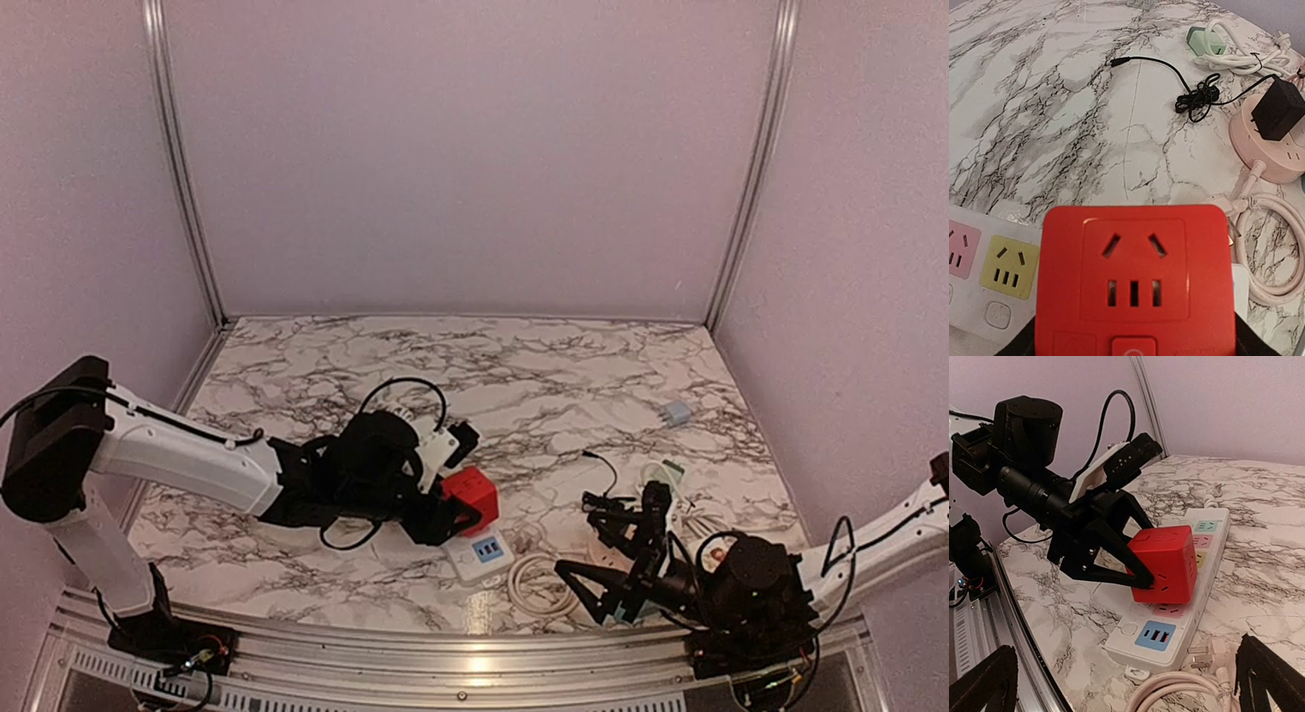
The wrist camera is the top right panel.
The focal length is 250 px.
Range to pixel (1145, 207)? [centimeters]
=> The camera is 8 centimeters from pixel (1145, 207).
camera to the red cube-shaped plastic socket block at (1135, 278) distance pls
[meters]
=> It's roughly 0.07 meters from the lens.
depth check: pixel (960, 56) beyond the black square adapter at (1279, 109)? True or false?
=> true
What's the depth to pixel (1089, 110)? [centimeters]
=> The depth is 24 centimeters.
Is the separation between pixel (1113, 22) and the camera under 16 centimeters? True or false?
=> false
